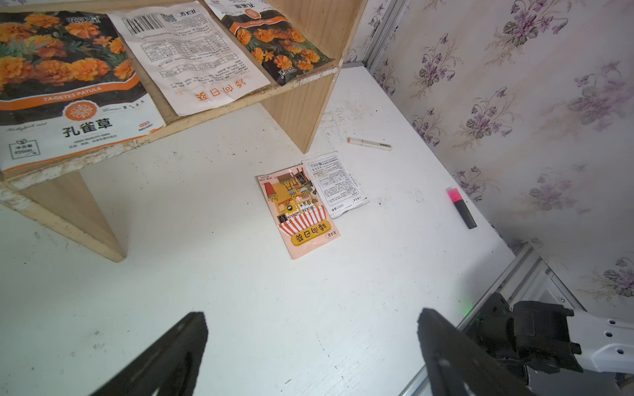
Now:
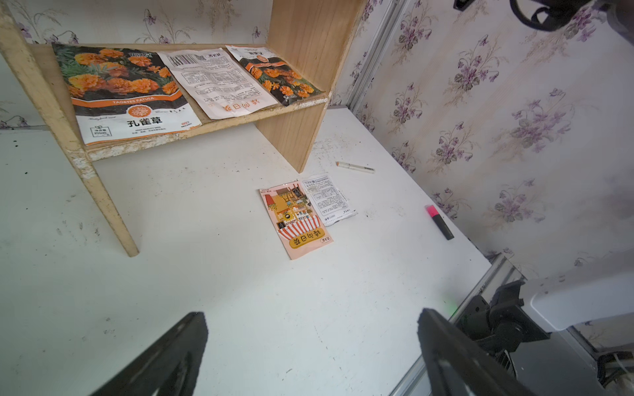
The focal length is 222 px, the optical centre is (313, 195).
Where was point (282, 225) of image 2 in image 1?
[284, 218]
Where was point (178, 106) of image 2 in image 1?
[135, 98]
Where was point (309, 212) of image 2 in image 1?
[314, 202]
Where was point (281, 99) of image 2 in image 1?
[276, 76]
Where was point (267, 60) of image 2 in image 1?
[260, 16]
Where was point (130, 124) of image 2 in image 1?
[66, 133]
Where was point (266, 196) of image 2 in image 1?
[266, 184]
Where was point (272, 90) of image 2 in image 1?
[265, 62]
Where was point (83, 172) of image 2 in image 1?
[12, 203]
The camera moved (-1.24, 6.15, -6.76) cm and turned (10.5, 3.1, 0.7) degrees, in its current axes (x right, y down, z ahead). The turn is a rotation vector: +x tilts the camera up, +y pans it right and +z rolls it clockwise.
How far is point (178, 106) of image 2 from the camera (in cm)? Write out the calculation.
In image 1: (135, 98)
Lens distortion: small
Corrected for the turn = (135, 98) rotated by (-10.5, -3.1, -0.7) degrees = (125, 142)
Disparity in x = 125 − 178 = -53 px
Pixels from centre = 125 − 313 = -188 px
Depth = (focal length × move right − pixels from centre × move ahead) / disparity = (222 × (-1.24) − (-188) × (-6.76)) / (-53) = (-275.28 − 1270.88) / (-53) = -1546.16 / (-53) = 29.2 cm
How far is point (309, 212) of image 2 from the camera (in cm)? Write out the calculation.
In image 1: (314, 202)
Lens distortion: small
Corrected for the turn = (314, 202) rotated by (-10.5, -3.1, -0.7) degrees = (302, 244)
Disparity in y = 244 − 212 = 32 px
Pixels from centre = 244 − 195 = 49 px
Depth = (focal length × move down − pixels from centre × move ahead) / disparity = (222 × 6.15 − 49 × (-6.76)) / 32 = (1365.3 − (-331.24)) / 32 = 1696.54 / 32 = 53.0 cm
